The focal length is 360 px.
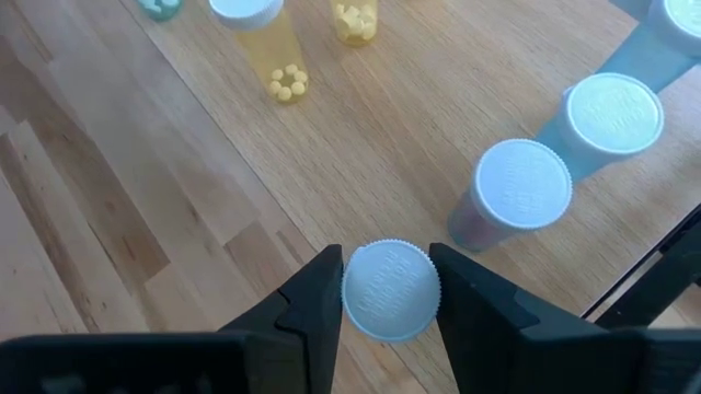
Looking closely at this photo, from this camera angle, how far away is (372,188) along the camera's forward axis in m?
0.17

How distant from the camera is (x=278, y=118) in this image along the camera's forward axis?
7.05 inches

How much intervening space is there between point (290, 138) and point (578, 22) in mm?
159

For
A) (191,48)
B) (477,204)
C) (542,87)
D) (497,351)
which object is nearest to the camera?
(497,351)

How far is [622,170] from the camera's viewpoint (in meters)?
0.16

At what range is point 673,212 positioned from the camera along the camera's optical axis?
0.497ft

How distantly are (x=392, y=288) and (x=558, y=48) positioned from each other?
16.0 centimetres

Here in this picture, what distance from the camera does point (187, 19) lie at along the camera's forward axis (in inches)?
7.91

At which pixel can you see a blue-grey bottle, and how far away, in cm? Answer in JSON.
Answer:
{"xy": [391, 287], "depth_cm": 9.2}

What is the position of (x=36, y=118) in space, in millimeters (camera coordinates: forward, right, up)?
(366, -335, 82)

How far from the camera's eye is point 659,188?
155 millimetres

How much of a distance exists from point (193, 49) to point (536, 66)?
182 millimetres

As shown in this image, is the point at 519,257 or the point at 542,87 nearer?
the point at 519,257

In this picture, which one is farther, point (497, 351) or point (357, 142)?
point (357, 142)

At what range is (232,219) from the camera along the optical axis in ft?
1.05

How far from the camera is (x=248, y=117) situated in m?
0.18

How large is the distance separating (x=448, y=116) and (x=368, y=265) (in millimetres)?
107

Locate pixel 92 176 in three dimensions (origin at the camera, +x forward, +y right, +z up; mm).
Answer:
(343, -259, 20)
